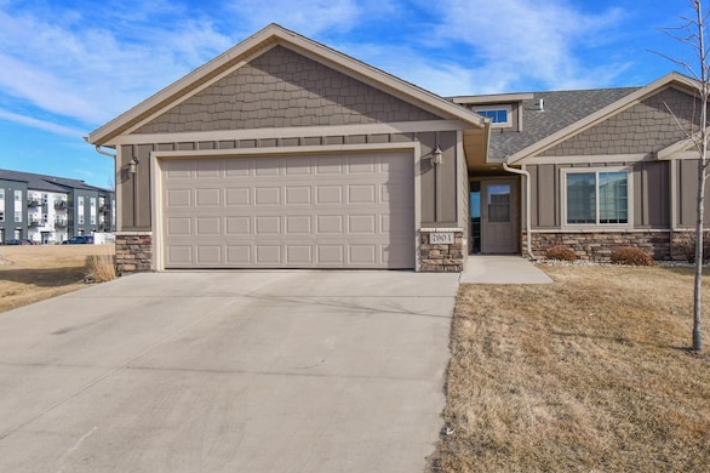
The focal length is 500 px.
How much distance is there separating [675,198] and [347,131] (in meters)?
8.74

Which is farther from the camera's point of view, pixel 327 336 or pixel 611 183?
pixel 611 183

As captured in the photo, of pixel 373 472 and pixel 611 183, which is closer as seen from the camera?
pixel 373 472

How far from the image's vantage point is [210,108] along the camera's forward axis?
1036 cm

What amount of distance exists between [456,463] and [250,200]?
26.2ft

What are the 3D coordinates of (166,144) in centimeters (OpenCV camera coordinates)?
(-392, -190, 1042)

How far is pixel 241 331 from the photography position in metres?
5.93

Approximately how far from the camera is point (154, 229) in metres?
10.4

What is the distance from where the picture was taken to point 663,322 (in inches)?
232

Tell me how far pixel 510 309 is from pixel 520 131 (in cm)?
1064

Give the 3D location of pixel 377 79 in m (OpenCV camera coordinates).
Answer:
(0.43, -2.99, 9.52)

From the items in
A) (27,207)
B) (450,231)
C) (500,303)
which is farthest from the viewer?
(27,207)

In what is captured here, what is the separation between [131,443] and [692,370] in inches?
183

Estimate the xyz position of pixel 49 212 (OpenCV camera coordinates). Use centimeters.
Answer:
(-4569, -354, 7491)

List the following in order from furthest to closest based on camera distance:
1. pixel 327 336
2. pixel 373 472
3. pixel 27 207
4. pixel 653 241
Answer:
1. pixel 27 207
2. pixel 653 241
3. pixel 327 336
4. pixel 373 472

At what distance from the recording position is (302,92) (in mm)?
10004

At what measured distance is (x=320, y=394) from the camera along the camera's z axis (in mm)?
4195

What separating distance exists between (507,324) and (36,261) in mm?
20028

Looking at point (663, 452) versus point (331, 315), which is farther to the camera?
point (331, 315)

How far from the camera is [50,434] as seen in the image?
363cm

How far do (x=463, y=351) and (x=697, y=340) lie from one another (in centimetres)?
226

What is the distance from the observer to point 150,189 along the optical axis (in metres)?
10.5

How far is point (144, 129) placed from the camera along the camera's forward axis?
1054 centimetres
